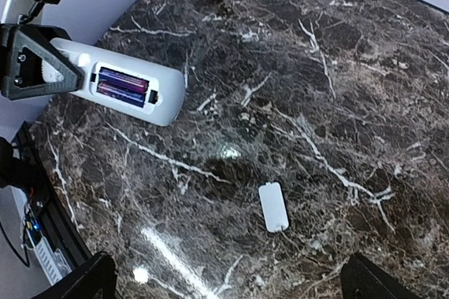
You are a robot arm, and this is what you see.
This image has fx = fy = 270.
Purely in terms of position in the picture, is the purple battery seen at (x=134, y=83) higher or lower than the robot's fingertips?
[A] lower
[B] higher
B

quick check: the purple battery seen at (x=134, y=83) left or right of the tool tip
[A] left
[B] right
A

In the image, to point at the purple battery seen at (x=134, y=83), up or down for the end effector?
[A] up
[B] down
A

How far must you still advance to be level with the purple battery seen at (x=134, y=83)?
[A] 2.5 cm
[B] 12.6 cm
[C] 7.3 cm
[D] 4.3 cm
B

